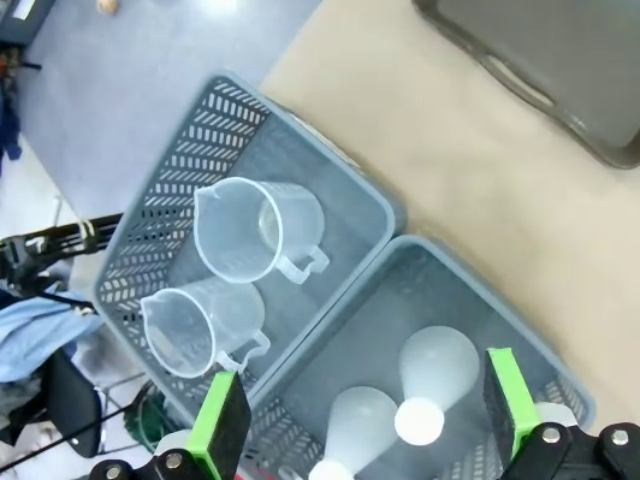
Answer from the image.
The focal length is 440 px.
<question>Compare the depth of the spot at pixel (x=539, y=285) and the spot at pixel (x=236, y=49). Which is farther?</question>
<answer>spot at pixel (x=236, y=49)</answer>
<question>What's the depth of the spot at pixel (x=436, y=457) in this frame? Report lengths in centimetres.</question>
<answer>45</answer>
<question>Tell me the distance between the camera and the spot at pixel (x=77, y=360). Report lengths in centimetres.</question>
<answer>204</answer>
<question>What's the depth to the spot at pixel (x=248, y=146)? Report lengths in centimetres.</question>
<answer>50</answer>
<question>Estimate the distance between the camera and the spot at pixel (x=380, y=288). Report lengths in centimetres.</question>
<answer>46</answer>
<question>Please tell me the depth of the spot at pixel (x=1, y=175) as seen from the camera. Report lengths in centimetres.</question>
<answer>223</answer>
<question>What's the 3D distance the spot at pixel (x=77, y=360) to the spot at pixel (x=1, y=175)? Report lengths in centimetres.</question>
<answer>129</answer>
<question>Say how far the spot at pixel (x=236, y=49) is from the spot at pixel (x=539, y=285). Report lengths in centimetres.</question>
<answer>146</answer>
